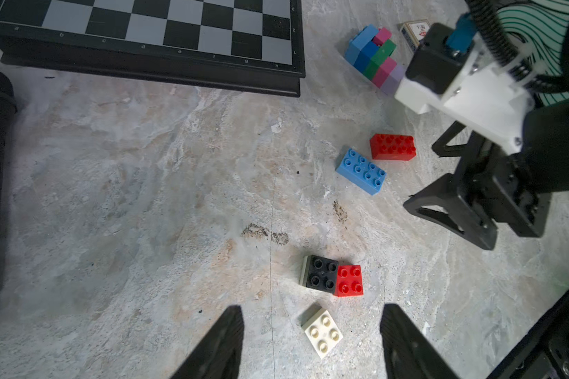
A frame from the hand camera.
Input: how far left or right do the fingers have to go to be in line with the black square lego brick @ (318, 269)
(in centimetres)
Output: 0.9 centimeters right
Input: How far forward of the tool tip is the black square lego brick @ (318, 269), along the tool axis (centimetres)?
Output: roughly 12.3 centimeters
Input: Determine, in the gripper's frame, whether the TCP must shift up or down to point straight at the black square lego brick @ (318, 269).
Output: down
